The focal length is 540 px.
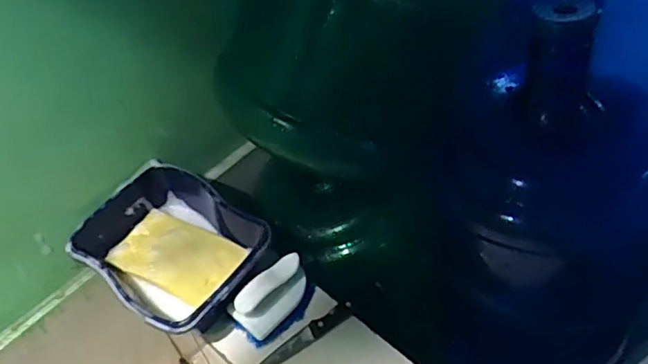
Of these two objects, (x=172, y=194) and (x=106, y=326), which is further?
(x=106, y=326)

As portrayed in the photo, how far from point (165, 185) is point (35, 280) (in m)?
0.188

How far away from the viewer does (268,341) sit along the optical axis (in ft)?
2.026

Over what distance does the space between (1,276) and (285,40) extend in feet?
1.343

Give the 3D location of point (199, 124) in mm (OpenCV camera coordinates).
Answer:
(-181, -84, 778)

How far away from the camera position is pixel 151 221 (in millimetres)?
687

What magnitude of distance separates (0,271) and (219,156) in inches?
12.70

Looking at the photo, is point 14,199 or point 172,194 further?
point 172,194

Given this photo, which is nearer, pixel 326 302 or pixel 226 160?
pixel 326 302

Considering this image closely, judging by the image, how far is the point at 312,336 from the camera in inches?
24.19

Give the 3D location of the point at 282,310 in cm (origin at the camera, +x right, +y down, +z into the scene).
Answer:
(-4.7, 14.8, 61.7)

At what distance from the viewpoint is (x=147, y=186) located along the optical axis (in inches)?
27.10

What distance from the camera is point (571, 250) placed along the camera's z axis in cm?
63.4

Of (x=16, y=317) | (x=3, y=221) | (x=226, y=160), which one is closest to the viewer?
(x=3, y=221)

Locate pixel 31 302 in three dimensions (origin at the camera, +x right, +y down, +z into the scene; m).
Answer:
(-0.358, 0.147, 0.656)

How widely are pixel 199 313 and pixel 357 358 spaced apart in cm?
18.5

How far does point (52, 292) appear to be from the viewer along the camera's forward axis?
0.669 meters

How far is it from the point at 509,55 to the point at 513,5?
4.5 cm

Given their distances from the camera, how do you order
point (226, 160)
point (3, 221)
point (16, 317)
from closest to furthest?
point (3, 221)
point (16, 317)
point (226, 160)

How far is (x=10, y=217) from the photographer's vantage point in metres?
0.582

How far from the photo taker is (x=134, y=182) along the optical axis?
678 mm

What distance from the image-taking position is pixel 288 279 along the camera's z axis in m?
0.618

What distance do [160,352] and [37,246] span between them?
0.401m
